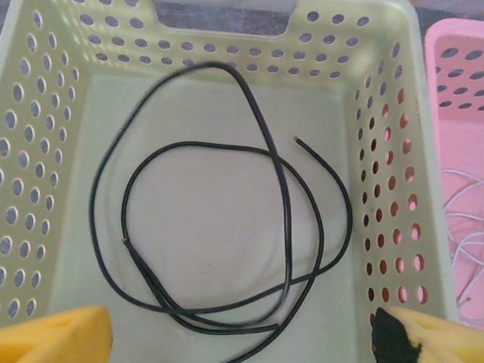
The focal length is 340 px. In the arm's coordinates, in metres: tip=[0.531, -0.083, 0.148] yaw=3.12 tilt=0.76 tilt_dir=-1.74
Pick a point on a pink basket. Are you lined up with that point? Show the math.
Pink basket: pixel (468, 53)
Going straight down, the gripper lands at: (213, 312)
Error right in the picture ≈ 0.143 m
Error up in the picture ≈ 0.143 m
Picture right, in the arm's axes = (cos(yaw), sin(yaw)) = (cos(3.12), sin(3.12)) = (-1.000, 0.022)
Picture up, in the arm's axes = (-sin(yaw), cos(yaw)) = (-0.022, -1.000)
Move = error right × picture right + error up × picture up = 0.143 × (-1.000, 0.022) + 0.143 × (-0.022, -1.000) = (-0.146, -0.140) m
Goal = tip + move = (0.531, -0.083) + (-0.146, -0.140) = (0.385, -0.223) m
Distance to move = √((-0.146)² + (-0.140)²) = 0.202 m
Lined up (within 0.02 m)? 0.202 ≥ 0.02, so no
